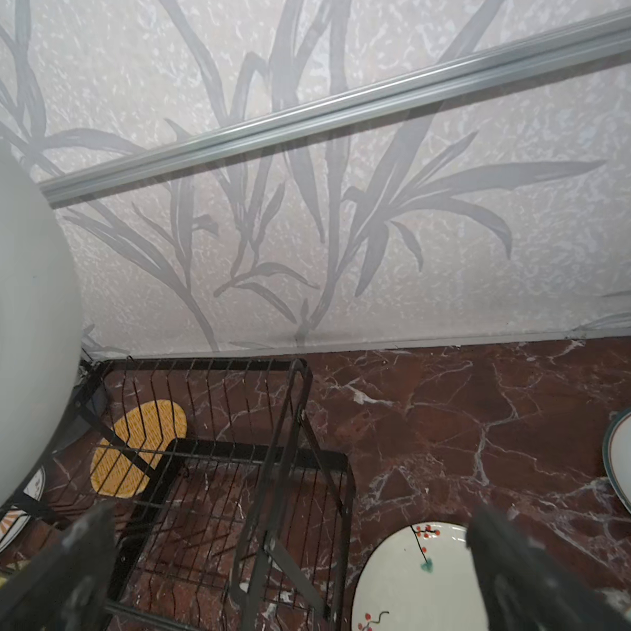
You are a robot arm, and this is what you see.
- TCP correction for the cream plate located at (417, 588): Right by 6 in; down by 13 in
- lens-to-cream plate located at (417, 588) distance: 15 in
